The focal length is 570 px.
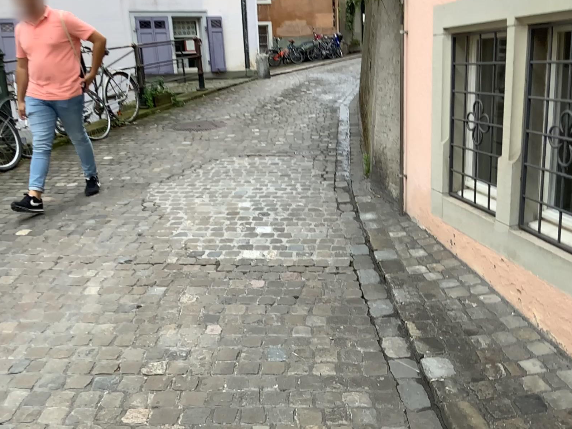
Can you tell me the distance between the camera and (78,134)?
15.1 ft

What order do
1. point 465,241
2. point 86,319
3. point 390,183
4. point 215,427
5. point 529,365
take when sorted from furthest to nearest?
1. point 390,183
2. point 465,241
3. point 86,319
4. point 529,365
5. point 215,427

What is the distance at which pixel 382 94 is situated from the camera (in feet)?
13.7

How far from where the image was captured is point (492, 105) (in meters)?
2.85

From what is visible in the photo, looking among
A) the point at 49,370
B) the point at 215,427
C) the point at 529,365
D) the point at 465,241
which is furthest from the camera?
the point at 465,241

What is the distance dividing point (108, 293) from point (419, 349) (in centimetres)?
161

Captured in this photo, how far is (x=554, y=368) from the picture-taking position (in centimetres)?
214

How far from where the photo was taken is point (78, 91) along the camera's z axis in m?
4.38

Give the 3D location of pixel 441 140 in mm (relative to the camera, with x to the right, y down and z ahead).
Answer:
(886, -425, 3225)

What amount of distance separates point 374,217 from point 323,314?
46.2 inches

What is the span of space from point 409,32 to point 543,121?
3.88ft

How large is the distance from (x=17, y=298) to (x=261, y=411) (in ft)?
5.25

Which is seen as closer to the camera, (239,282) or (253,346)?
(253,346)

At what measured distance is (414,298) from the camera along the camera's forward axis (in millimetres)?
2730

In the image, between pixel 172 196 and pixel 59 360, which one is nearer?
pixel 59 360

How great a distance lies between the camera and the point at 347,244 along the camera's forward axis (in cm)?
341

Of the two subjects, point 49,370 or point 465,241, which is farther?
point 465,241

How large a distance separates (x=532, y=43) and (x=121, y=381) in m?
2.24

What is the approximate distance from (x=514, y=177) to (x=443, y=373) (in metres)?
0.97

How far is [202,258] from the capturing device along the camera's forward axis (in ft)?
11.0

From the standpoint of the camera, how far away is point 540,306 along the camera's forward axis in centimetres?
239

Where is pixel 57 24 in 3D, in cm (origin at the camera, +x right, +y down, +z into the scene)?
(-164, -136, 410)

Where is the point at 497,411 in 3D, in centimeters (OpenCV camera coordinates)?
(73, 68, 197)
